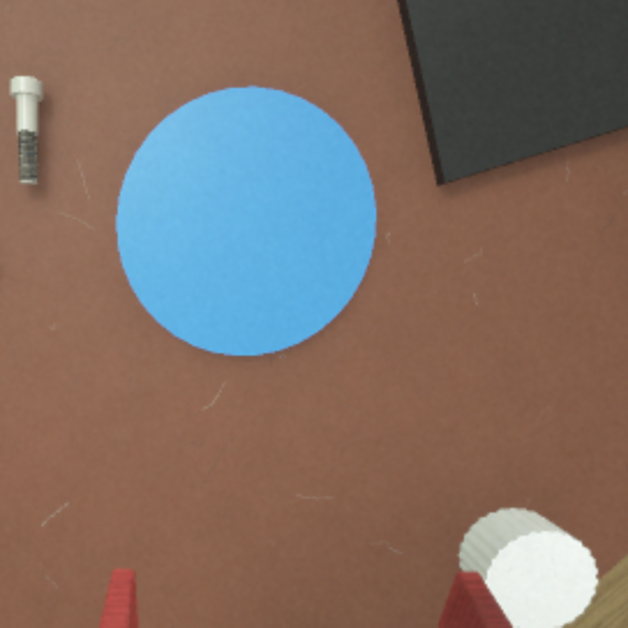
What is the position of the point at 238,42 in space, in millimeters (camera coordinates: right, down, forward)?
(-33, -104, 241)

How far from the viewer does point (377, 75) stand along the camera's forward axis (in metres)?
0.251

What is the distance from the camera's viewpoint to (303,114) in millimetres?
242

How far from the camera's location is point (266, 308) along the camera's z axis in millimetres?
242

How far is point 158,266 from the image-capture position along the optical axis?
23.3cm

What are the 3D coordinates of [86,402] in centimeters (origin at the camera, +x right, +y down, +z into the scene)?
(-10.0, 3.9, 23.3)

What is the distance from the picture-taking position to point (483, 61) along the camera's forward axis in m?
0.250

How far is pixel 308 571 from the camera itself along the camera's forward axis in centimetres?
25.3

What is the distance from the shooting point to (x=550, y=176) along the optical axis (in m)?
0.265

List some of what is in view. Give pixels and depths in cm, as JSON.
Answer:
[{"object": "coaster", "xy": [245, 220], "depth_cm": 23.9}, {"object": "cap", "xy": [529, 569], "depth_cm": 24.3}, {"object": "tile", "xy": [546, 5], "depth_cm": 25.3}]

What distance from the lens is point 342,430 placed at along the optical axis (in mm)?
253
